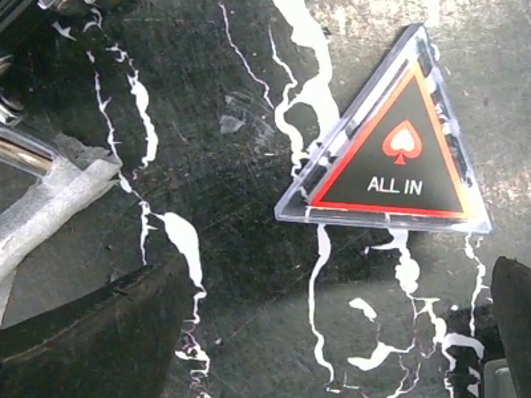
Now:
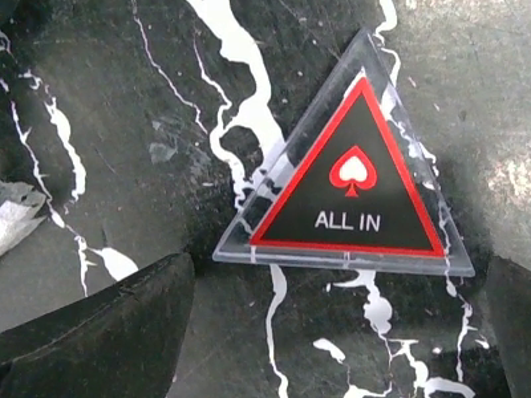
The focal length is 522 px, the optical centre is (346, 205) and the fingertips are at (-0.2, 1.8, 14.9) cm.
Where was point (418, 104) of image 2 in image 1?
[451, 90]
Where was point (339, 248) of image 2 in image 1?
[385, 209]
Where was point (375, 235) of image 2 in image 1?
[416, 198]
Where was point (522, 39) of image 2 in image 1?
out of view
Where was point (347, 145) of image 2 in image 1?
[398, 120]
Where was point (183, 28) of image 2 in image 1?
[262, 15]
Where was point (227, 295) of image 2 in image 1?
[276, 257]
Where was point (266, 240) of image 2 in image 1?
[324, 202]
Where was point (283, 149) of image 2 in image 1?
[339, 123]
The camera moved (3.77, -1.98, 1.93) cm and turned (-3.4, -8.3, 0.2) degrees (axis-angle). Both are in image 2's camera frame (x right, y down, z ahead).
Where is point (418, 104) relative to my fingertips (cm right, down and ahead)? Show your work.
Match in image 1: (451, 90)
Lens distortion: small
With the camera's turn undone = (451, 90) rotated by (3.4, 8.3, -0.2) degrees = (534, 51)
Shift in x = 534 - 418 = 116 px
Pixels from centre = 534 - 346 = 188 px
Depth = (focal length × move right - pixels from centre × move ahead) / shift = (522 × 3.77 - 188 × 1.93) / 116 = (1967.94 - 362.84) / 116 = 1605.1 / 116 = 13.8 cm
Right of the camera = (x - centre x) × depth / focal length = (418 - 346) × 13.8 / 522 = 1.9 cm
Down from the camera = (y - centre y) × depth / focal length = (104 - 205) × 13.8 / 522 = -2.7 cm
From the fingertips = (right, down, depth) - fingertips = (1.9, -2.7, 13.8) - (-0.2, 1.8, 14.9) = (2.1, -4.5, -1.1) cm
Between the fingers? no
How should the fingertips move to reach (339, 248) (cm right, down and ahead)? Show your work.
Match in image 1: (385, 209)
Lens distortion: small
With the camera's turn undone = (385, 209) rotated by (3.4, 8.3, -0.2) degrees = (463, 177)
Shift in x = 463 - 339 = 124 px
Pixels from centre = 463 - 346 = 117 px
Depth = (focal length × move right - pixels from centre × move ahead) / shift = (522 × 3.77 - 117 × 1.93) / 124 = (1967.94 - 225.81) / 124 = 1742.13 / 124 = 14.0 cm
Right of the camera = (x - centre x) × depth / focal length = (339 - 346) × 14.0 / 522 = -0.2 cm
Down from the camera = (y - centre y) × depth / focal length = (248 - 205) × 14.0 / 522 = 1.2 cm
From the fingertips = (right, down, depth) - fingertips = (-0.2, 1.2, 14.0) - (-0.2, 1.8, 14.9) = (0.0, -0.6, -0.9) cm
Between the fingers? maybe
